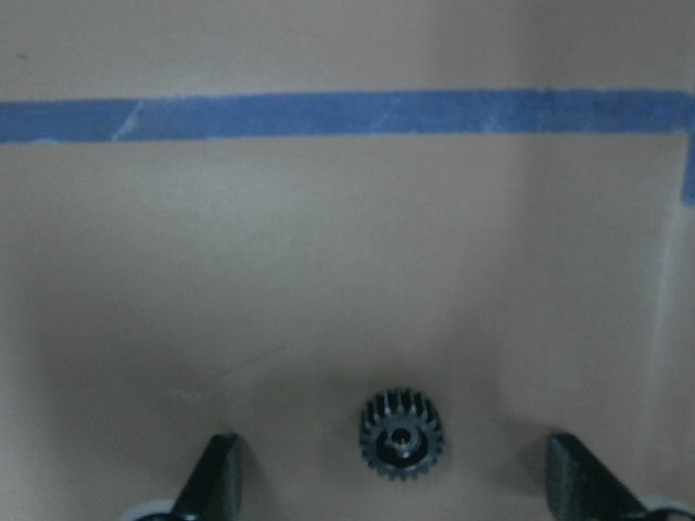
[request] Range to the small black toothed gear at <402, 436>? In m, please.
[reply] About 0.136 m
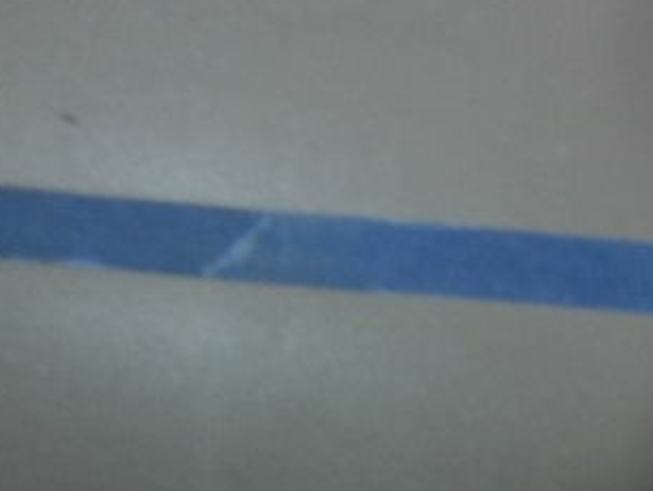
[request] Range to pixel <357, 442>? In m, please.
[reply] About 0.141 m
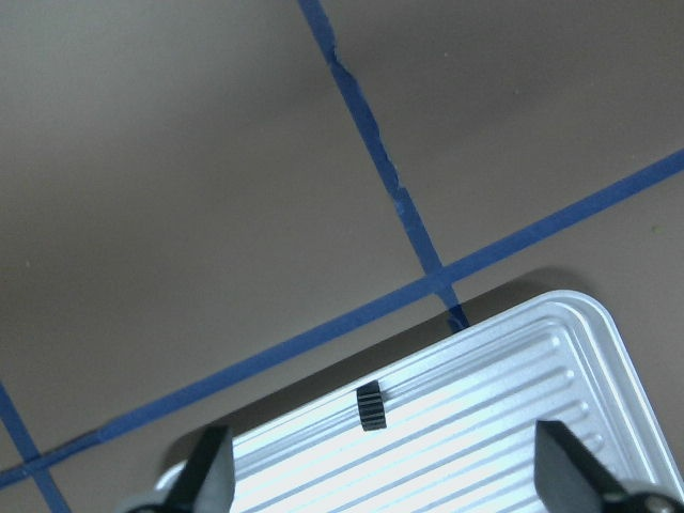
[request] Range to the ribbed silver tray at <513, 406>? In m, please.
[reply] About 0.265 m
